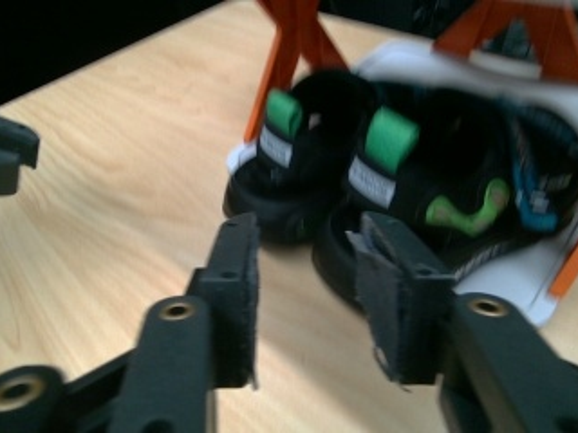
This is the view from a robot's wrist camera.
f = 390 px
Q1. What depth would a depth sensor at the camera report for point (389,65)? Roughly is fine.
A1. 39 cm

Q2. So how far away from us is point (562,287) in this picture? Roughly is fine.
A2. 20 cm

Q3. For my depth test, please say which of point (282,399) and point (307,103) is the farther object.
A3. point (307,103)

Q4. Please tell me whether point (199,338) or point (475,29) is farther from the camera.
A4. point (475,29)

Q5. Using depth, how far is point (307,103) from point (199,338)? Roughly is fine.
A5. 20 cm

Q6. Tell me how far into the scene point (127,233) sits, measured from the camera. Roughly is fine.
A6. 28 cm

